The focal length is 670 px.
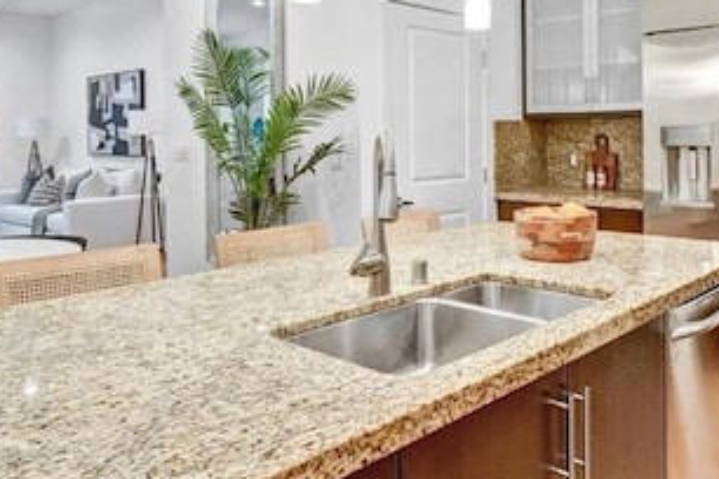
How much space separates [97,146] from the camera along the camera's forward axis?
27.2 feet

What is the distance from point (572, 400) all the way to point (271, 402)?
0.59 metres

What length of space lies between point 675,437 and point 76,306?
1429mm

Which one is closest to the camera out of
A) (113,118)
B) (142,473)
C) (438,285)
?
(142,473)

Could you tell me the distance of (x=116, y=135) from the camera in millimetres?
7994

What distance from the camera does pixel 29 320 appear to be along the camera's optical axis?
1519 mm

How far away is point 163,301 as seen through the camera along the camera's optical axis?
1627mm

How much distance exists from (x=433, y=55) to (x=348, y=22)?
0.54m

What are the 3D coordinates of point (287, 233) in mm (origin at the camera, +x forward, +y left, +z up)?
(2340, 233, 33)

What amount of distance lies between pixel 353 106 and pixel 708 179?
188cm

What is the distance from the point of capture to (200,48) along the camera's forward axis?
429cm

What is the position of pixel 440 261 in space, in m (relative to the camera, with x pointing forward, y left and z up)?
(1.98, -0.24, -0.06)

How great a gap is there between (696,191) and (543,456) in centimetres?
261

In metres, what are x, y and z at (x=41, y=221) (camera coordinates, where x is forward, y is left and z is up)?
(7.19, 3.16, 0.24)

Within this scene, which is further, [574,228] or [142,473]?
[574,228]

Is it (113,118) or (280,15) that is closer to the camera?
(280,15)

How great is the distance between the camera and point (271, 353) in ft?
4.04

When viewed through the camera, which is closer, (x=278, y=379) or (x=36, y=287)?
(x=278, y=379)

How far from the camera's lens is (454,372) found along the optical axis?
108cm

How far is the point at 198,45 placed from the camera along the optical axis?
434 cm

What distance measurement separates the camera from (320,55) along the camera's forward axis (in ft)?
12.0

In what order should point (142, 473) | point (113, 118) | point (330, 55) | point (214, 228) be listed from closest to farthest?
point (142, 473), point (330, 55), point (214, 228), point (113, 118)

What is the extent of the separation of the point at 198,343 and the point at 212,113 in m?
2.80
